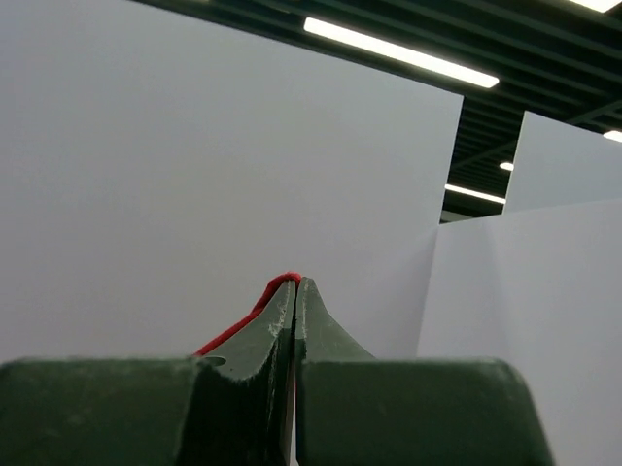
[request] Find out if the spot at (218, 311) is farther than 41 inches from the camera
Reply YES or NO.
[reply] NO
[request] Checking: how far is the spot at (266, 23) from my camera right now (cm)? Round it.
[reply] 187 centimetres
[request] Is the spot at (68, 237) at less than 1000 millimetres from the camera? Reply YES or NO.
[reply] YES
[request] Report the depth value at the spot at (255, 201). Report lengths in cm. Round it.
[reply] 67 centimetres
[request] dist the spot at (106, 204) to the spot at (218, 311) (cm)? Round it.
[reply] 26 centimetres
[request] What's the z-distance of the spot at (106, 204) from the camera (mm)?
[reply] 635 millimetres
